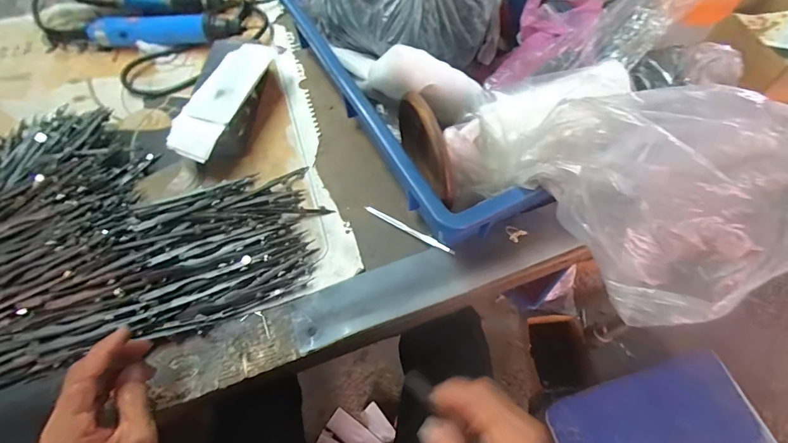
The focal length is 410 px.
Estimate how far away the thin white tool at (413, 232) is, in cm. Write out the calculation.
Edge pixels: (364, 206), (454, 254)
Real size across the line of sight: about 10.3 cm
Size in pixels = sqrt((454 - 364)^2 + (254 - 206)^2) = 102 px
Depth = focal length * real size / size in pixels = 410 * 10.3 / 102 = 41.4 cm
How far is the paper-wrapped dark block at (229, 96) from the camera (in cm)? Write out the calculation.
Edge pixels: (248, 42), (192, 160)
Real size across the line of sight: about 15.1 cm
Size in pixels = sqrt((248 - 192)^2 + (160 - 42)^2) = 131 px
Depth = focal length * real size / size in pixels = 410 * 15.1 / 131 = 47.3 cm
